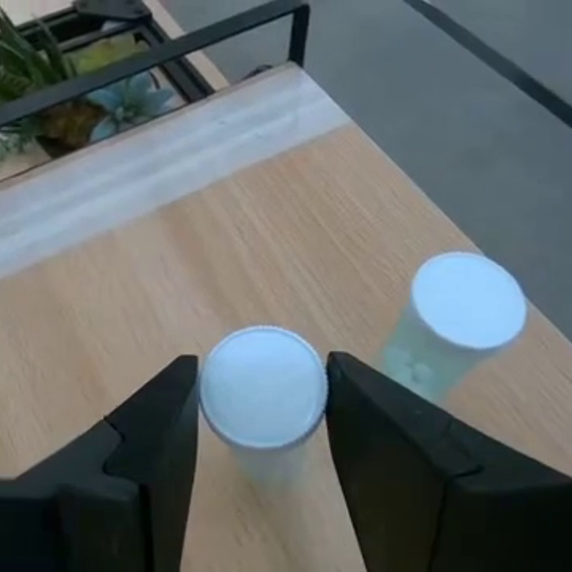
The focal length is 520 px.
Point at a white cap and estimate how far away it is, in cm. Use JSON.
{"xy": [261, 374], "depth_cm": 10.3}
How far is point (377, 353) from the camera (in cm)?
17.7
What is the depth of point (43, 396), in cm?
17.4
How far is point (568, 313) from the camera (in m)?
1.185
